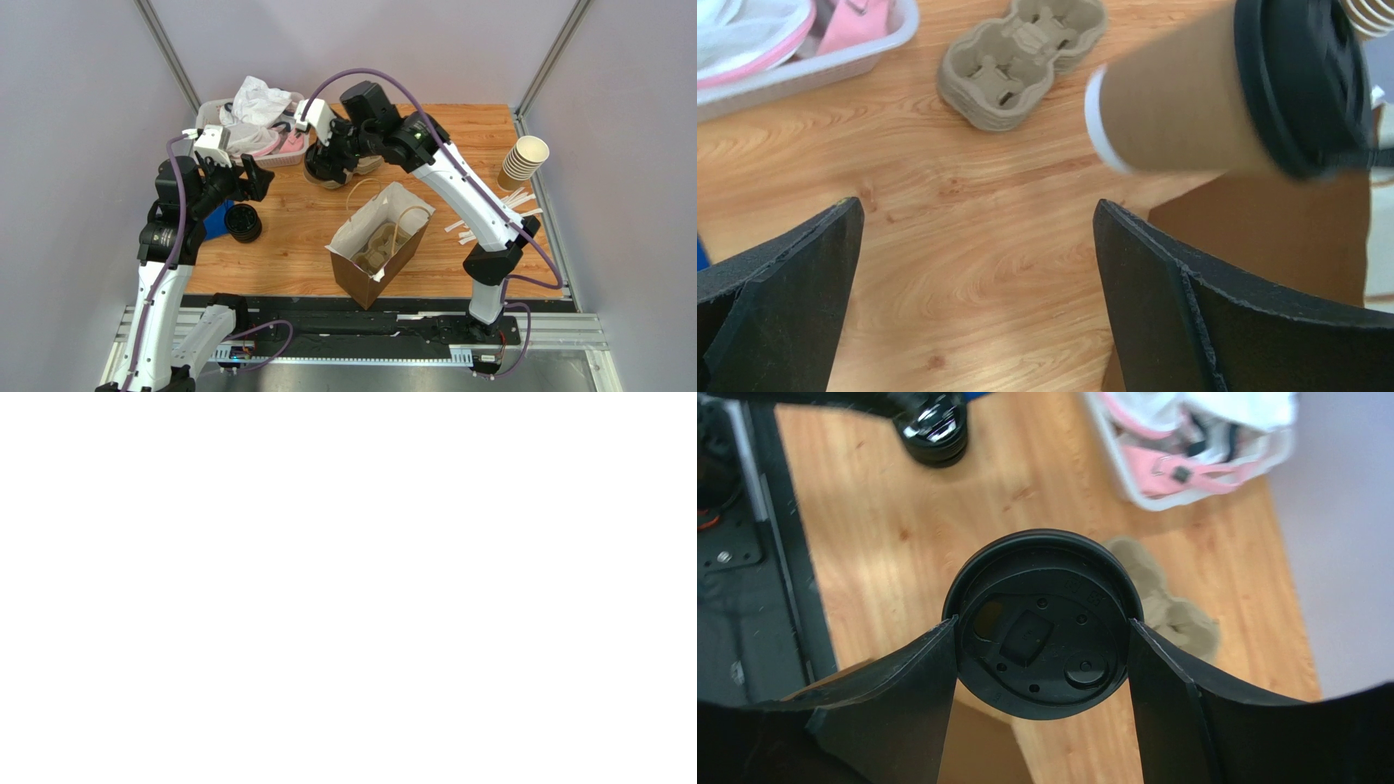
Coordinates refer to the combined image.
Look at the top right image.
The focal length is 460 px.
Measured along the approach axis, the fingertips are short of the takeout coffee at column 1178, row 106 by 5.8 centimeters.
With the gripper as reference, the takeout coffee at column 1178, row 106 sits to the right.
